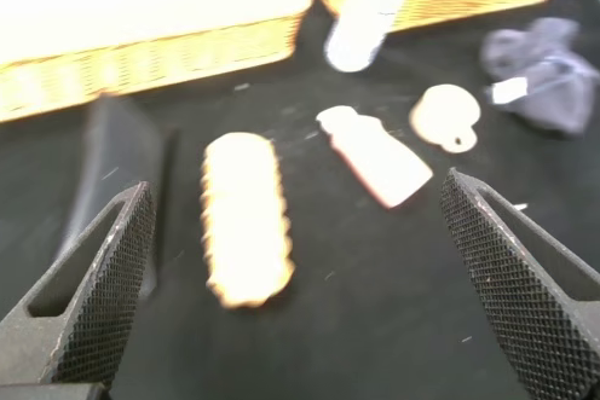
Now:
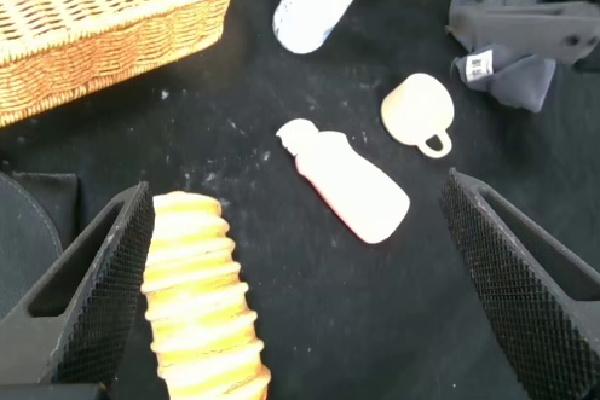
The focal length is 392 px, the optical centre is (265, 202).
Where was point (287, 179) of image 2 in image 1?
[328, 151]
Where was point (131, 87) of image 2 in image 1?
[220, 79]
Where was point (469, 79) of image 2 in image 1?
[498, 102]
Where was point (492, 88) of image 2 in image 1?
[522, 109]
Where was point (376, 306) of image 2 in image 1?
[395, 257]
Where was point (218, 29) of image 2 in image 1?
[286, 47]
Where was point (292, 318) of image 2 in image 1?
[320, 249]
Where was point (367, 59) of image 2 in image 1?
[404, 80]
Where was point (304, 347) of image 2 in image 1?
[328, 272]
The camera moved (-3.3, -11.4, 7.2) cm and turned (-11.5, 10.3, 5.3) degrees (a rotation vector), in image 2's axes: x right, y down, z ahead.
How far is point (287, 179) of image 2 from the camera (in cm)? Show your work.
Same point in image 1: (328, 151)
Lens distortion: small
With the camera's turn undone = (328, 151) rotated by (11.5, -10.3, -5.3) degrees = (249, 66)
Parallax in y = 66 - 179 = -113 px
Pixels from centre = 66 - 202 = -136 px
Depth = (focal length * move down - pixels from centre * move ahead) / parallax = (392 * (-11.4) - (-136) * 7.2) / (-113) = (-4468.8 - (-979.2)) / (-113) = -3489.6 / (-113) = 30.9 cm
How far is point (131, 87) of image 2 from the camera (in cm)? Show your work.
Same point in image 1: (220, 79)
Lens distortion: small
With the camera's turn undone = (220, 79) rotated by (11.5, -10.3, -5.3) degrees = (122, -13)
Parallax in y = -13 - 87 = -100 px
Pixels from centre = -13 - 202 = -215 px
Depth = (focal length * move down - pixels from centre * move ahead) / parallax = (392 * (-11.4) - (-215) * 7.2) / (-100) = (-4468.8 - (-1548)) / (-100) = -2920.8 / (-100) = 29.2 cm
